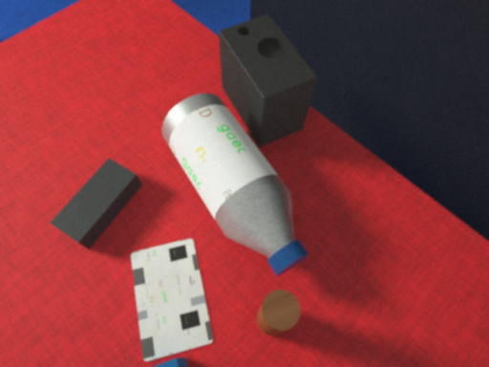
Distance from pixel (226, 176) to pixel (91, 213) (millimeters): 122 millimetres
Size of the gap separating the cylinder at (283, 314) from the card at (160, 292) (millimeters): 36 millimetres
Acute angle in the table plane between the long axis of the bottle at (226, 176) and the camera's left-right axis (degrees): 58°
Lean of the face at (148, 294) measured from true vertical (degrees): 90°
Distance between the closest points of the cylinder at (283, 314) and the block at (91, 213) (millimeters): 150 millimetres
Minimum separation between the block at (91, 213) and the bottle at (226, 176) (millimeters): 37 millimetres
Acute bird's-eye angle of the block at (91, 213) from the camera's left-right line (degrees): 58°
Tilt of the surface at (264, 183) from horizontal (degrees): 18°
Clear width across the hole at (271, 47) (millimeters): 25 millimetres
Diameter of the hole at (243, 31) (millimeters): 11 millimetres
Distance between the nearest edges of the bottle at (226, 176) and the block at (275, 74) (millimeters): 16 millimetres
